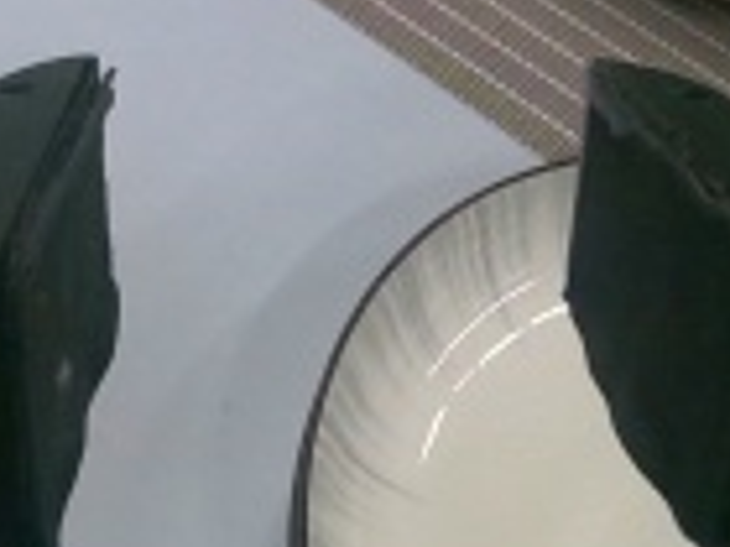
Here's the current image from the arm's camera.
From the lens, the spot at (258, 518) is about 23.8 centimetres away.
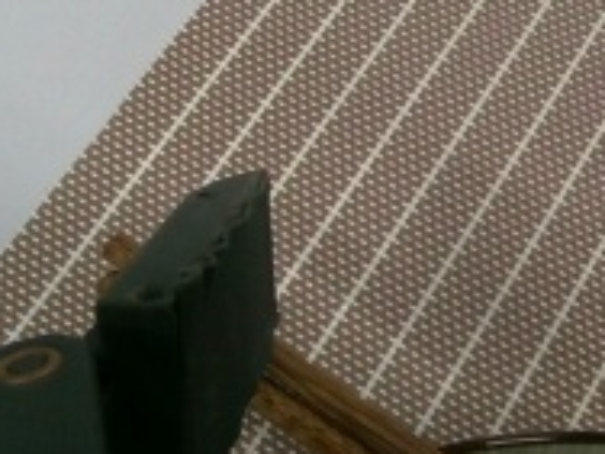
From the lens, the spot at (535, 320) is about 13.9 centimetres away.
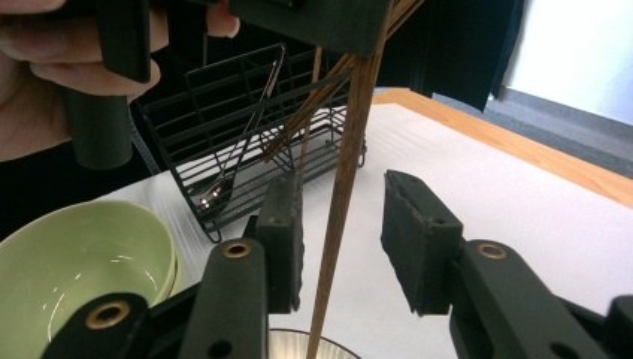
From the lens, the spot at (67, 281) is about 25.1 centimetres away.
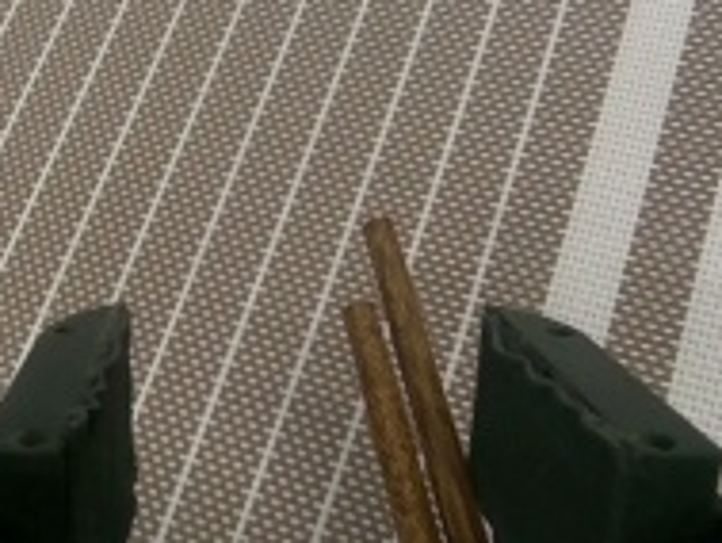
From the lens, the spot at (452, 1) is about 17.7 centimetres away.
